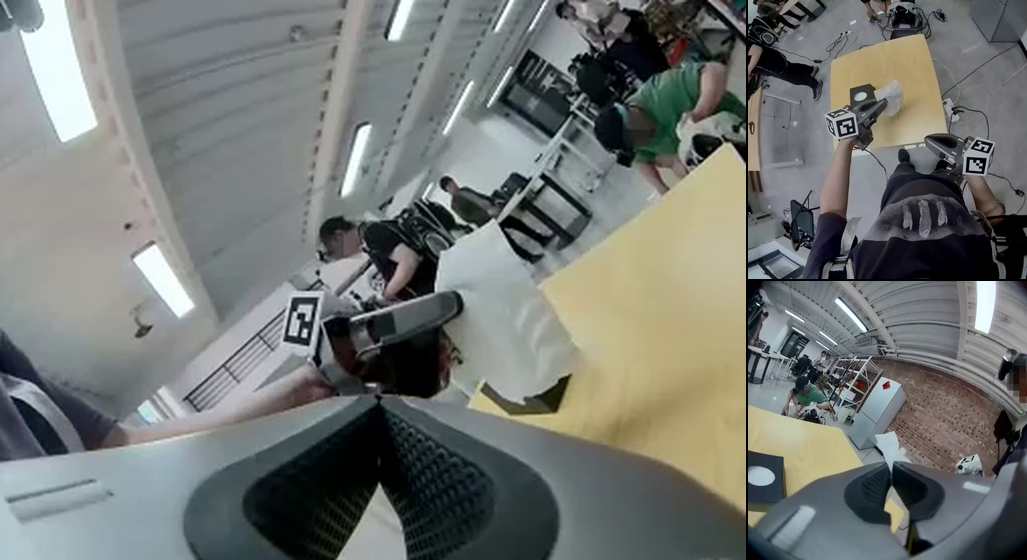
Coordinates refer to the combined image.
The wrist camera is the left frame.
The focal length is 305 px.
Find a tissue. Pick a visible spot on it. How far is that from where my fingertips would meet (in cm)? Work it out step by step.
Where the fingertips would meet: at (362, 384), depth ≈ 10.7 cm
Tissue: at (519, 302), depth ≈ 22.8 cm
Ahead = object depth - fingertip depth = 22.8 - 10.7 = 12.1 cm
Right of the fingertips ≈ 11.5 cm
Down from the fingertips ≈ -0.4 cm
Straight-line distance = √(ahead² + right² + down²) = √(12.1² + 11.5² + (-0.4)²) = 16.7 cm
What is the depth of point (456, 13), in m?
3.522
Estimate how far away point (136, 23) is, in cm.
116.1
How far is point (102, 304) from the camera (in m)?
2.134
